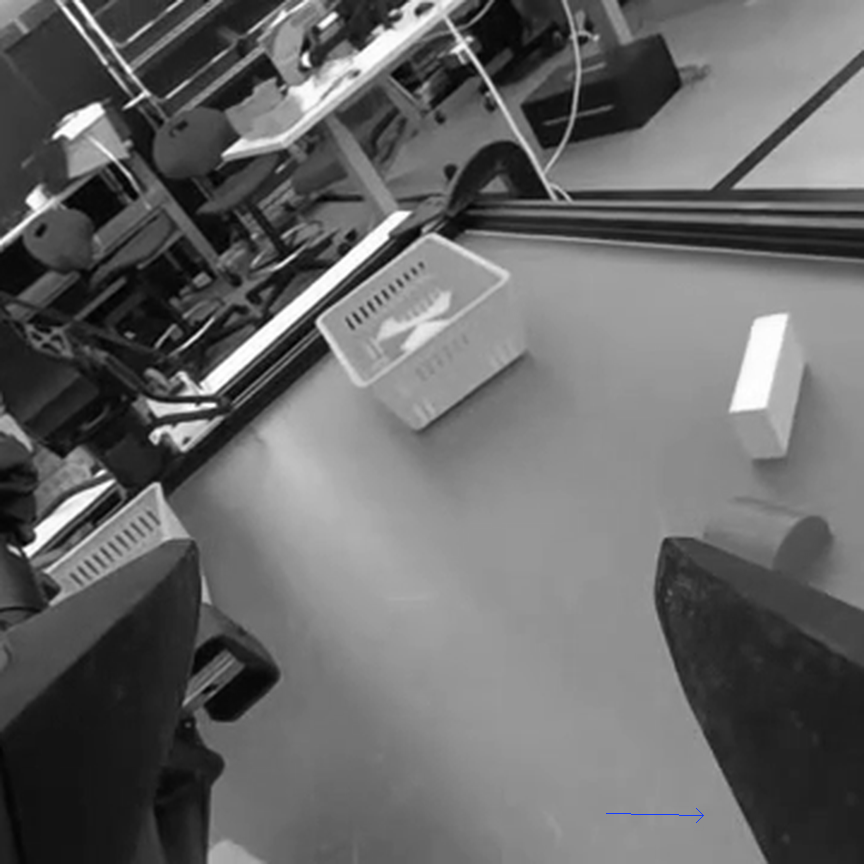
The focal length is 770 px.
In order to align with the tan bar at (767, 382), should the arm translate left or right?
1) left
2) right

2

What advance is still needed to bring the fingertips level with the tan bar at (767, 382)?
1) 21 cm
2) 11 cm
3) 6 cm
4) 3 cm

1

